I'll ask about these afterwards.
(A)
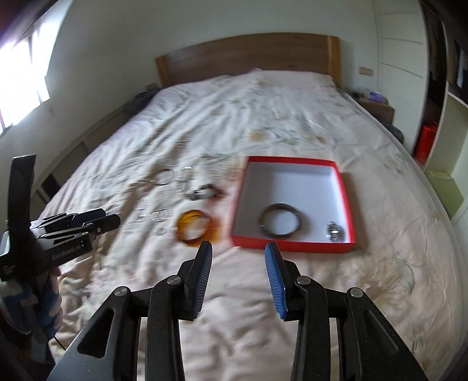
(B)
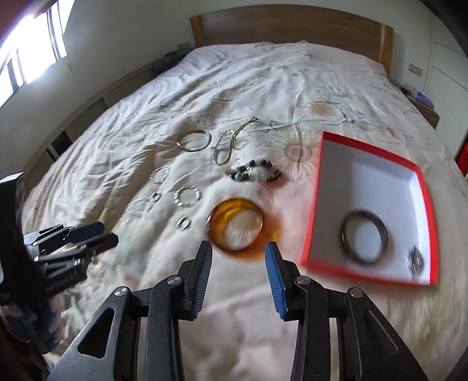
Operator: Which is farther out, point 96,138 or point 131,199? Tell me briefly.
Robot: Point 96,138 is more distant.
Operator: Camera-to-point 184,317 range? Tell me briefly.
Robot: It's about 2.5 in away.
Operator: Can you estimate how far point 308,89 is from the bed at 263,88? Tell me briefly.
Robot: About 5.8 in apart.
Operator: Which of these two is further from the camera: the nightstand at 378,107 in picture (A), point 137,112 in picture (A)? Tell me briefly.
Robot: The farther one is point 137,112 in picture (A).
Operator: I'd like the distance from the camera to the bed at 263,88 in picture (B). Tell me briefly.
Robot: Its depth is about 19.2 in.
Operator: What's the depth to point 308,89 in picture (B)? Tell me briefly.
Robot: Depth: 18.4 in.
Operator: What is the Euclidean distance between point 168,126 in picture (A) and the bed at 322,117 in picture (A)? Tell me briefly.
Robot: I'd say 27.7 in.
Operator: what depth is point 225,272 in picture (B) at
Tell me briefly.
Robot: I'd say 7.8 in.
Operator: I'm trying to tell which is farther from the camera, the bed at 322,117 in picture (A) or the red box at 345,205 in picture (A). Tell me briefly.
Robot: I think the bed.
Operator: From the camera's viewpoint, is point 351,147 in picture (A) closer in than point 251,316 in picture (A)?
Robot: No
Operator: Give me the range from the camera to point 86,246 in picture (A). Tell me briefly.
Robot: 4.8 in or so.
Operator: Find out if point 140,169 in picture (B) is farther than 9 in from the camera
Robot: Yes
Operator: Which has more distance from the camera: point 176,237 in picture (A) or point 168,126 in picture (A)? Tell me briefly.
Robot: point 168,126 in picture (A)
